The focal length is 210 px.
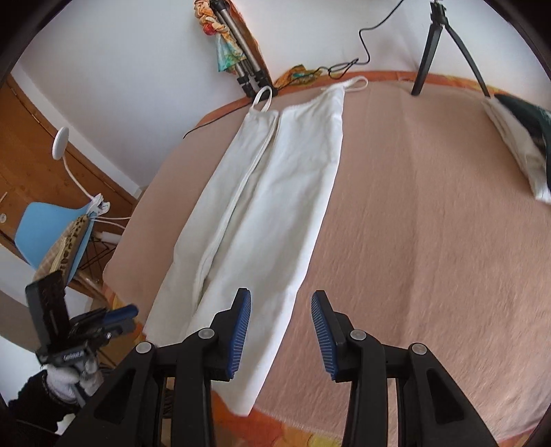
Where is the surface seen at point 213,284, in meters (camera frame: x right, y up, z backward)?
(-0.071, -0.048, -0.218)

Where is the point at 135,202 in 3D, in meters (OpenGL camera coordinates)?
(-1.182, 0.310, -1.433)

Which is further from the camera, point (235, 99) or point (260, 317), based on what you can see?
point (235, 99)

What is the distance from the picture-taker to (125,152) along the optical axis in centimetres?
100.3

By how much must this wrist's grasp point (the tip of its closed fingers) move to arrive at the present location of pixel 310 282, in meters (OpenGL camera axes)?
(0.025, 0.000, -0.051)

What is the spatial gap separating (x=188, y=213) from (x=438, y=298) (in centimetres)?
34.7

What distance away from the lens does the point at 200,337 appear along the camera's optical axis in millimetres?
74

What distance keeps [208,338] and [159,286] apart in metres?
0.255

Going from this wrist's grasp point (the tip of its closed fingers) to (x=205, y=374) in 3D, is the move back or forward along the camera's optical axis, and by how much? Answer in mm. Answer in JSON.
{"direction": "back", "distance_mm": 72}

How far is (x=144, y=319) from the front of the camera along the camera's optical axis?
0.264 meters

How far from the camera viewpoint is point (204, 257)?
235 mm

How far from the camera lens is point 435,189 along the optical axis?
0.551 ft

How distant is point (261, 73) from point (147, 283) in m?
0.500

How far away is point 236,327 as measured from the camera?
0.084m

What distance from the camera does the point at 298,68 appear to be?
1.291ft

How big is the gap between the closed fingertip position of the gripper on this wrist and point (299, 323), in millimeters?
52

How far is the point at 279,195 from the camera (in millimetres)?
239

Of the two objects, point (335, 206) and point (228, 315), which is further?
point (335, 206)

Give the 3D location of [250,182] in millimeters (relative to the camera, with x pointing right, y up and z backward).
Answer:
(-39, 76, -272)

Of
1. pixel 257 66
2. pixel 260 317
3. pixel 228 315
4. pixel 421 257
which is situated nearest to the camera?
pixel 228 315

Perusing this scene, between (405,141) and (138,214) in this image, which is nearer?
(405,141)

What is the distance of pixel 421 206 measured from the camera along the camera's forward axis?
0.168m

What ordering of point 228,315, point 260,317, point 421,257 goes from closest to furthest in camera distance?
1. point 228,315
2. point 421,257
3. point 260,317

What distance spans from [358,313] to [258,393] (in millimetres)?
109

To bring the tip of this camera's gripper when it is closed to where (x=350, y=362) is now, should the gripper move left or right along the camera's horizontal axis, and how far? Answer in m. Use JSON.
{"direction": "right", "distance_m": 0.025}

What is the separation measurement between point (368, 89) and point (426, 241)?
31.0cm

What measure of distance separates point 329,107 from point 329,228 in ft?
0.655
